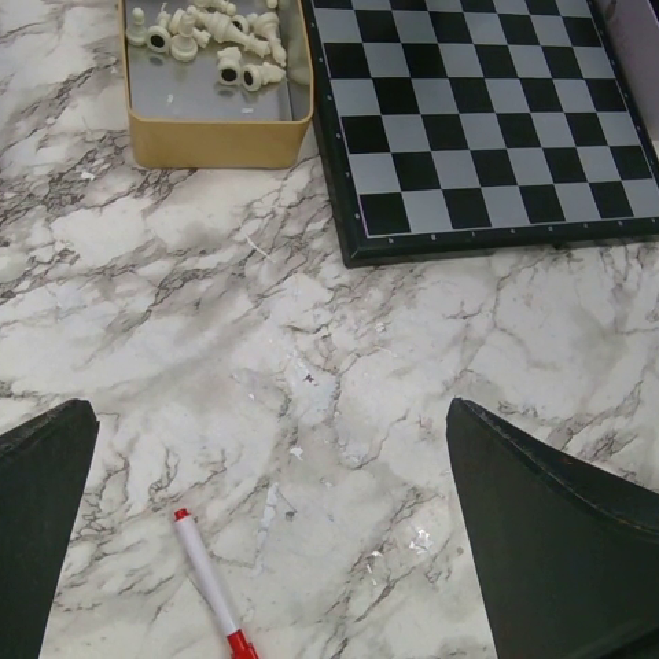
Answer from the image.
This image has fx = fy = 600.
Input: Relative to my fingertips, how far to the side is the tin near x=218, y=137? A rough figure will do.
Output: Left: 4 centimetres
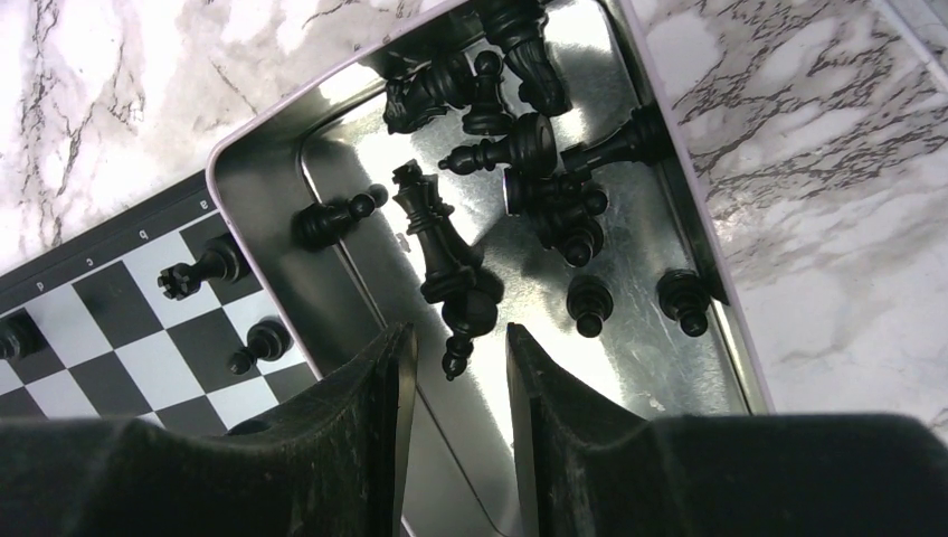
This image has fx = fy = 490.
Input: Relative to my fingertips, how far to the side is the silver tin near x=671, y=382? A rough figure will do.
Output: Right: 8 centimetres
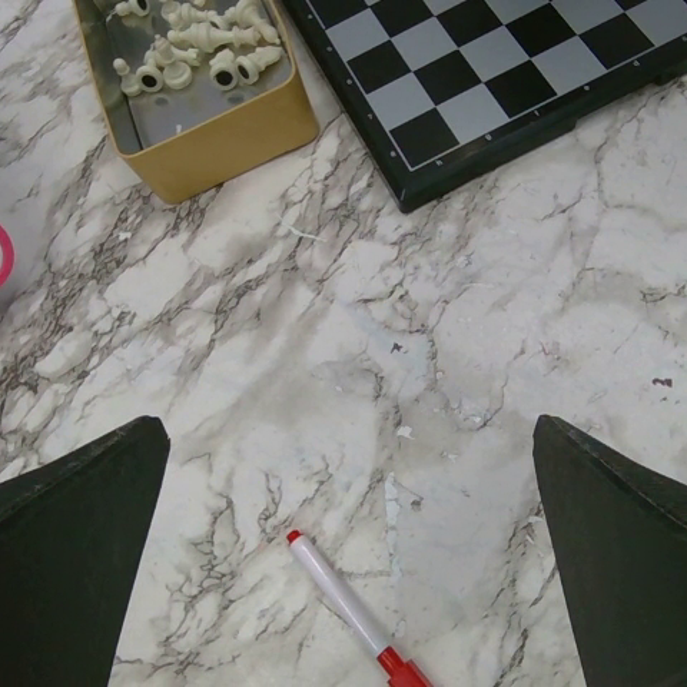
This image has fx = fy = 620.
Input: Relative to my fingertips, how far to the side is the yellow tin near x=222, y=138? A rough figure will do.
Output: Left: 8 centimetres
